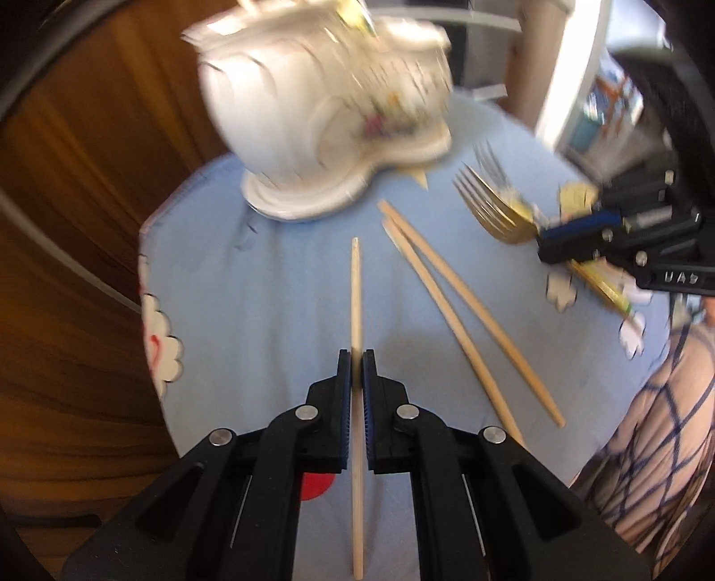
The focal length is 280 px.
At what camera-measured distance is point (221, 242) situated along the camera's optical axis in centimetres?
19.0

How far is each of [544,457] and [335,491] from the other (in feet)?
0.434

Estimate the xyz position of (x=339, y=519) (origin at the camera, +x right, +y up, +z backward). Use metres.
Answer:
(-0.008, -0.129, -0.118)

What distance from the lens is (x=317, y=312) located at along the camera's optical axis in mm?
168

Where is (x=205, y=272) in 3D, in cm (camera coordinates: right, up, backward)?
(-10.9, 1.5, -18.2)

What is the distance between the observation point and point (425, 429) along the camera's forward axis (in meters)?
0.071

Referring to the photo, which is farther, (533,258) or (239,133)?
(533,258)

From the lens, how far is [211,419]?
0.143 metres

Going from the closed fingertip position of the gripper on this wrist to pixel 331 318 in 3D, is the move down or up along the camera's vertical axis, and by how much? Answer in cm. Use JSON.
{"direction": "up", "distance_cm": 2.0}

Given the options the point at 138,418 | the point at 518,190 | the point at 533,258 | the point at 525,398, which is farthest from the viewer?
the point at 138,418

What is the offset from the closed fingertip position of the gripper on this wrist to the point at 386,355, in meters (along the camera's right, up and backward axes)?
(0.019, -0.002, -0.026)

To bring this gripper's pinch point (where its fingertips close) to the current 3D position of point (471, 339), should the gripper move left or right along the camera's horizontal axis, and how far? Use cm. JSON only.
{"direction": "right", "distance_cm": 7.2}

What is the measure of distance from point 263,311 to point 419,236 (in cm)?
11.8

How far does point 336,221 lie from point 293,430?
0.155m

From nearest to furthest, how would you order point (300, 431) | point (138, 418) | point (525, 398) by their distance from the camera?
point (300, 431) < point (525, 398) < point (138, 418)

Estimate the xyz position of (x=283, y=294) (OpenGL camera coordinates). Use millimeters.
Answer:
(-46, -1, -173)

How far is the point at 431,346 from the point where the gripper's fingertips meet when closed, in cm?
5.3

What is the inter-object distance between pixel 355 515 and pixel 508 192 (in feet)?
0.879

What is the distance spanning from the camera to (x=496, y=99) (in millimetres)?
561

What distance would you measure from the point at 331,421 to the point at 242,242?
0.156m

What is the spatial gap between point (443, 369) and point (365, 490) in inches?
3.32

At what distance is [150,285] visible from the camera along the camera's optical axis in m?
0.180

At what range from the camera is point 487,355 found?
152mm

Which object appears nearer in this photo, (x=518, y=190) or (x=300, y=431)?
(x=300, y=431)

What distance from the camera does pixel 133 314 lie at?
1.333 feet

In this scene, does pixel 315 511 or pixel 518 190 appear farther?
pixel 518 190

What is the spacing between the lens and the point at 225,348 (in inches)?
6.34
